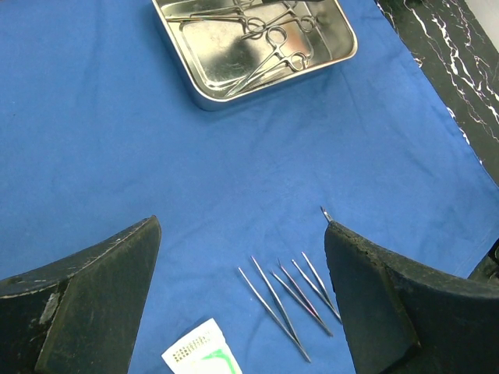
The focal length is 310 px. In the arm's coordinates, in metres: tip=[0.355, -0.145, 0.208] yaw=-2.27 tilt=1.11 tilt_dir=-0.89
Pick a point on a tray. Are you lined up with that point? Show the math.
Tray: pixel (214, 54)
Where the gripper would land if lowered straight down: (178, 241)
Error right in the picture ≈ 0.032 m
Error up in the picture ≈ 0.227 m
Picture right, in the arm's axes = (cos(yaw), sin(yaw)) = (cos(-2.27), sin(-2.27)) = (-0.644, -0.765)
Picture up, in the arm's axes = (-sin(yaw), cos(yaw)) = (0.765, -0.644)
Move = error right · picture right + error up · picture up = 0.032 · (-0.644, -0.765) + 0.227 · (0.765, -0.644) = (0.153, -0.171) m
Target = tip + move = (0.355, -0.145) + (0.153, -0.171) = (0.508, -0.316) m
Distance to move = √(0.153² + (-0.171)²) = 0.229 m
Lined up (within 0.02 m)? 0.229 ≥ 0.02, so no
